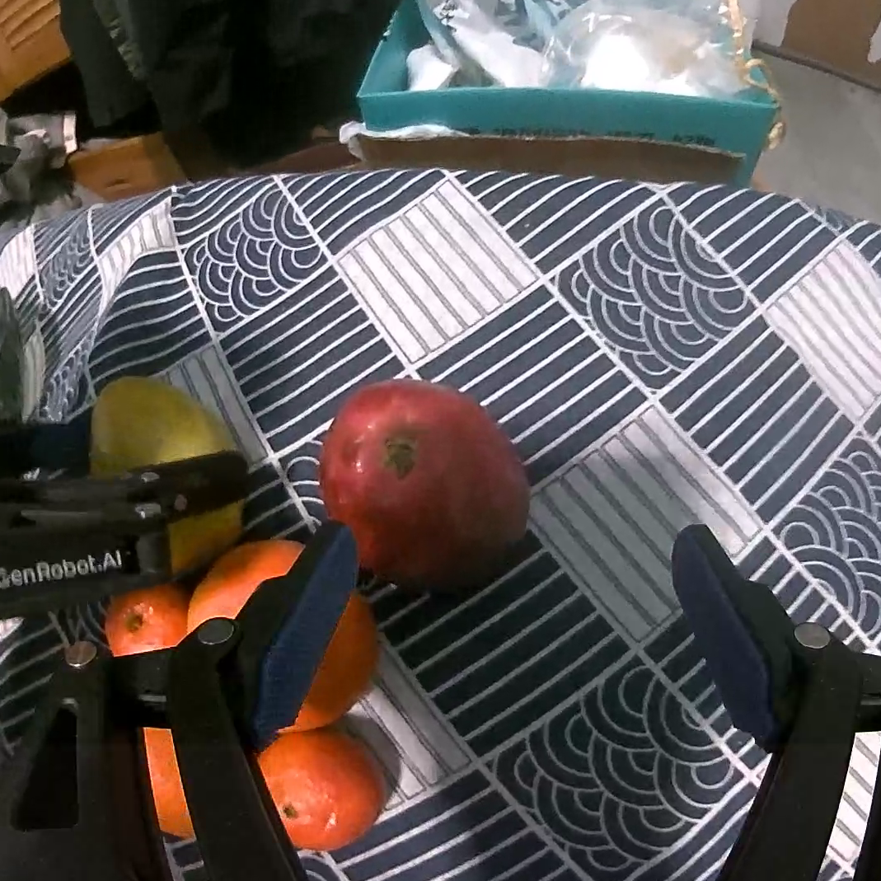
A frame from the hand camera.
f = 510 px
(1) Give your best guess for how wide the red apple at (423, 475) is.
a. 0.097 m
b. 0.066 m
c. 0.144 m
d. 0.045 m
Solution: b
(2) Which is farther away in this picture, the red apple at (423, 475) or the teal box?
a. the red apple
b. the teal box
Solution: b
